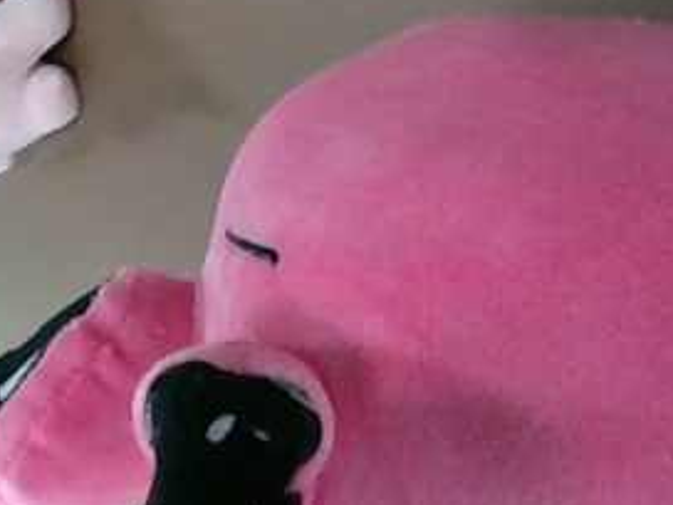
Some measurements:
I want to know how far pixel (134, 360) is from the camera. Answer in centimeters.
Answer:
I'd estimate 16.9 centimeters.
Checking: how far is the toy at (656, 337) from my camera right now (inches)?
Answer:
Looks like 6.2 inches.
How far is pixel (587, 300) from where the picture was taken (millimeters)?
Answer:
That's 159 millimeters.
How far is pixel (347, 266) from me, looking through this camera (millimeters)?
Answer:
Its depth is about 164 millimeters.
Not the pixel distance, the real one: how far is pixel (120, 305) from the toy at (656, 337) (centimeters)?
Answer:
It comes to 9.1 centimeters.
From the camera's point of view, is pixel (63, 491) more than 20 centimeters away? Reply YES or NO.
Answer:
NO
